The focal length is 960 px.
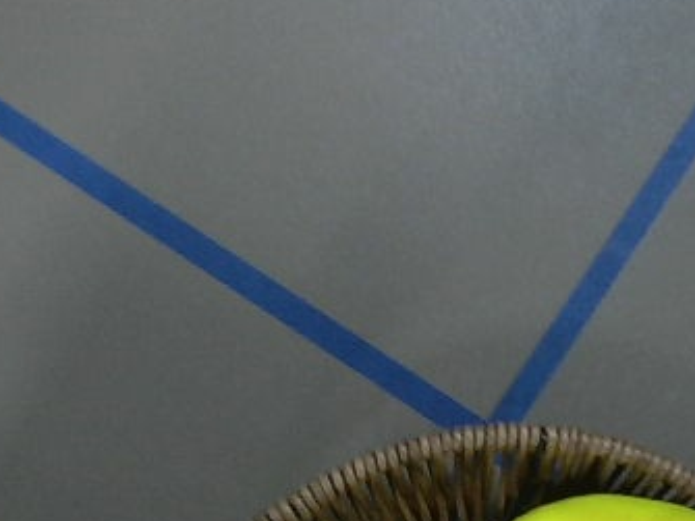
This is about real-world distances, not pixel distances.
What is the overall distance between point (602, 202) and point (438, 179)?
5.7 centimetres

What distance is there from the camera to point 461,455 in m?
0.276

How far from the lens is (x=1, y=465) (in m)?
0.313

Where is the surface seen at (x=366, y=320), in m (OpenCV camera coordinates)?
(0.006, 0.020, 0.318)

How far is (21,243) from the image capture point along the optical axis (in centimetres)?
31.8

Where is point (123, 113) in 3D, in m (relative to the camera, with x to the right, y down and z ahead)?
(-0.073, -0.048, 0.321)

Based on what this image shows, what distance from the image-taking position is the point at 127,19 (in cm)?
32.4

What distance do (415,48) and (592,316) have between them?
0.109 meters

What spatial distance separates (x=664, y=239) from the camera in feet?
1.053

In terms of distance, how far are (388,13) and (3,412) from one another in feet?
0.591

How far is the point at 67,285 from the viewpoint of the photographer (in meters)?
0.317

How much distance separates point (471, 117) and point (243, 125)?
7.7 cm

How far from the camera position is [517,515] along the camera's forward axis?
0.933 ft

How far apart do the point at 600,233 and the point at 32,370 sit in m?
0.191

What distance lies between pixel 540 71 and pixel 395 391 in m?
0.120

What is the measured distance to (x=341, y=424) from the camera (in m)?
0.315

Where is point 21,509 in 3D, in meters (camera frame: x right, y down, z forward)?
(-0.101, 0.078, 0.312)

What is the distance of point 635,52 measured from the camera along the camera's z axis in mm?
326
